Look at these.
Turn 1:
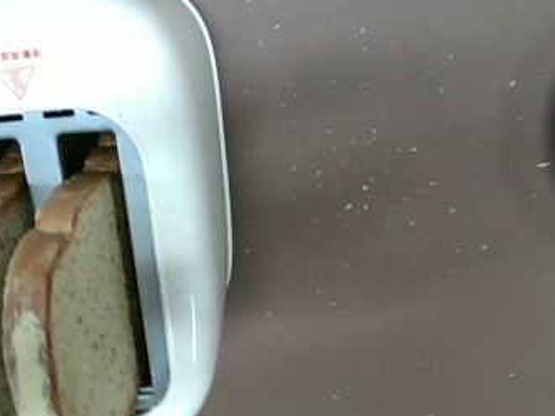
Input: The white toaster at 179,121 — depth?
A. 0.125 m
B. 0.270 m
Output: B.
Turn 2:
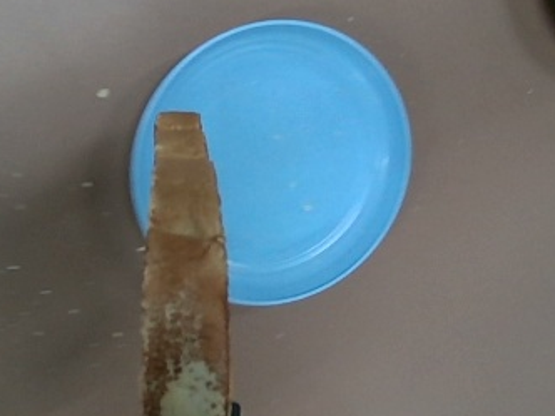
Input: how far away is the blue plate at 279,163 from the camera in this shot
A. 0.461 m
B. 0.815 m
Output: A.
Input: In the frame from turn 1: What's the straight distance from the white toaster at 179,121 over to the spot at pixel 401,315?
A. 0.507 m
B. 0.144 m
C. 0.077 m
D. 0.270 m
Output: D.
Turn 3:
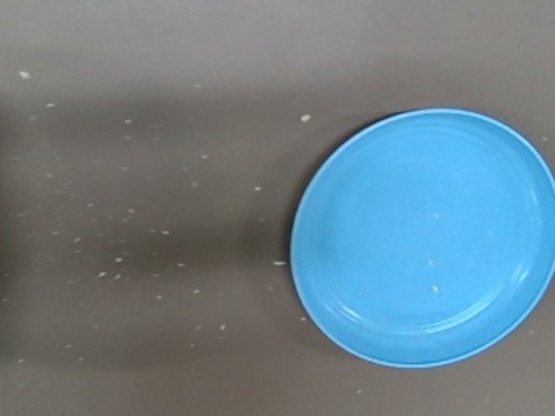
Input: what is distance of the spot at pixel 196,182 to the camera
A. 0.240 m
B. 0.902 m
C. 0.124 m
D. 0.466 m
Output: D.
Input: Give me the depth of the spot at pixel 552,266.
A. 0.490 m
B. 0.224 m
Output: A.
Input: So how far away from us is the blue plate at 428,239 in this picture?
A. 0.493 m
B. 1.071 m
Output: A.
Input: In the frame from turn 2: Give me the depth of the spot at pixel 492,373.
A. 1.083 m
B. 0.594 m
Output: B.
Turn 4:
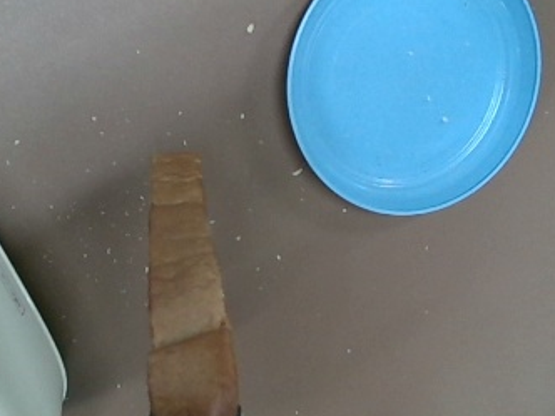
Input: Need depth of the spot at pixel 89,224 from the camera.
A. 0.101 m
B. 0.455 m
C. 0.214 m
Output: B.
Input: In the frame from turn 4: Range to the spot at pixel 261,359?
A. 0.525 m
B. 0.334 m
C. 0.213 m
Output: A.
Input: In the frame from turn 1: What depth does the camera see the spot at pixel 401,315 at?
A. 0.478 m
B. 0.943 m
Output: A.
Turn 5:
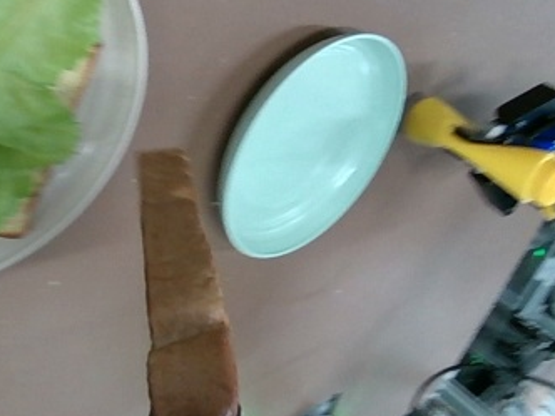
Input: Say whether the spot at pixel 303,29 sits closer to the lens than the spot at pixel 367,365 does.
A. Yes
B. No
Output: A.
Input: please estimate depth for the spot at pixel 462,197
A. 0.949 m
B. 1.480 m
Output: A.
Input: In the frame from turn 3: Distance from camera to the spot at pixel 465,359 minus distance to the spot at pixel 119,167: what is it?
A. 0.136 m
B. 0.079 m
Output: B.
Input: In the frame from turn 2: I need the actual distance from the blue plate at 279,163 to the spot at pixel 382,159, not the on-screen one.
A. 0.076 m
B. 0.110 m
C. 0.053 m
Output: A.
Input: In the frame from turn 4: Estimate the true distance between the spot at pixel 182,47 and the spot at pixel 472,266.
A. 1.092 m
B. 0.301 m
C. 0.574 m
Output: B.
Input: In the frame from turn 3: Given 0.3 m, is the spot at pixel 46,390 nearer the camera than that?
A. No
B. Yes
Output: A.
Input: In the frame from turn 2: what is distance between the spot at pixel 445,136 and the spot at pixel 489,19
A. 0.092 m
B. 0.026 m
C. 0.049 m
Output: A.
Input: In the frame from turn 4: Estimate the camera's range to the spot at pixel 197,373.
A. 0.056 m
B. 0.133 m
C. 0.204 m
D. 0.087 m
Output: B.
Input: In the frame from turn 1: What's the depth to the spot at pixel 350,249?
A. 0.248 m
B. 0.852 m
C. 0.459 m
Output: C.
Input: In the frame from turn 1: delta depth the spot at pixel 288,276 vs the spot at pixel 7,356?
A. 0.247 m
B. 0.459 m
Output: A.
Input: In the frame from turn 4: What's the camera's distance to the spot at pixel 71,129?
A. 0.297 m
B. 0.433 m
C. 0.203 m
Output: B.
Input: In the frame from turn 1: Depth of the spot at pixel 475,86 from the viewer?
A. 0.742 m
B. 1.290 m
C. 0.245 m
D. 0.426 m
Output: D.
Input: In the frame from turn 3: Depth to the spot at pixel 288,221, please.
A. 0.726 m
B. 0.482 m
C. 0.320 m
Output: B.
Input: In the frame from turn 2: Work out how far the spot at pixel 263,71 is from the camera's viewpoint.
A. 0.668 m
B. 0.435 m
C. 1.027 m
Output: B.
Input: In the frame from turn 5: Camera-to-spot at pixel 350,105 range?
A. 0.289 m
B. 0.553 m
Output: B.
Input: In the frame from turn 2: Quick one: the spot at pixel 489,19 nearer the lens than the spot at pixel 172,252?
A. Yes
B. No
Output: B.
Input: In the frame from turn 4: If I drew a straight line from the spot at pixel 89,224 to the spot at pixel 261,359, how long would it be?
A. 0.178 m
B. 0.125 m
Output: A.
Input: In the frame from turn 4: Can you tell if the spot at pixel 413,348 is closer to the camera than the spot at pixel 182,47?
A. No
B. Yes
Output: A.
